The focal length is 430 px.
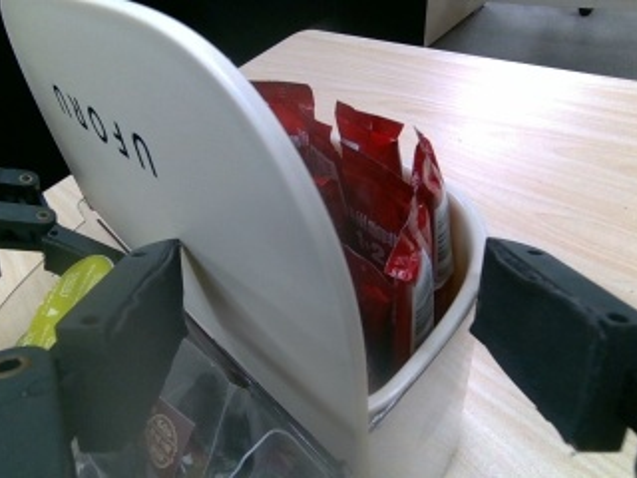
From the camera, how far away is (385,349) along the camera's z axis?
112 millimetres

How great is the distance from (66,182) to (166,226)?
0.453 m

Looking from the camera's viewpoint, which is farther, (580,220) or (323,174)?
(580,220)

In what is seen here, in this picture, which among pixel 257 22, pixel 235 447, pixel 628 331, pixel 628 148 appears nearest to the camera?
pixel 628 331

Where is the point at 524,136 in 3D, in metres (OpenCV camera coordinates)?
(0.162, -0.081, 0.351)

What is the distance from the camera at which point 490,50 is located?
1.692m

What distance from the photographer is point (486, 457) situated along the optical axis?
0.663ft

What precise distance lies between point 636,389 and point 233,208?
0.223ft

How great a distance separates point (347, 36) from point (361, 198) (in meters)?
0.499

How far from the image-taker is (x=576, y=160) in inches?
12.66

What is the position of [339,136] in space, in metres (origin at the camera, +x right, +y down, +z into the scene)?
(0.006, -0.031, 0.132)

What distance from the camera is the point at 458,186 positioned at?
328mm

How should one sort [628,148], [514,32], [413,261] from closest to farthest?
1. [413,261]
2. [628,148]
3. [514,32]

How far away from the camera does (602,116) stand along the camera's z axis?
0.349m

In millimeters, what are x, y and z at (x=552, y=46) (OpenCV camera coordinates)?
(851, -702, 1620)

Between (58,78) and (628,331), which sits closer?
(628,331)

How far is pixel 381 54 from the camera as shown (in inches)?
19.72

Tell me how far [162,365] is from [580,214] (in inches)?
11.47

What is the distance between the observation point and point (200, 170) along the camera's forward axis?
0.061 m

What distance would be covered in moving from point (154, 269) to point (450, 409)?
0.121 m

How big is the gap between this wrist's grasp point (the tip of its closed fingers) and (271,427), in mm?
52

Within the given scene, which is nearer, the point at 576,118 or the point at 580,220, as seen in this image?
the point at 580,220

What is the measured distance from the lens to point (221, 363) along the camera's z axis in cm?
13.1

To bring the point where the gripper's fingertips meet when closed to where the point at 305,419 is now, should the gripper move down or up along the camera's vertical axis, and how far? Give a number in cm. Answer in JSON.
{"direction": "down", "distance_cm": 3.6}

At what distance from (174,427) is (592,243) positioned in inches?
10.22

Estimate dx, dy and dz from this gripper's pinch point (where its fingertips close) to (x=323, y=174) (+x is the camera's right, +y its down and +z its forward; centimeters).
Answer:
(-0.1, -2.7, 2.5)

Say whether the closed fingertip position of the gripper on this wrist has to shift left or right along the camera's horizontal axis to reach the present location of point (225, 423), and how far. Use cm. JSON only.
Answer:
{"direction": "left", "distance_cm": 3.0}
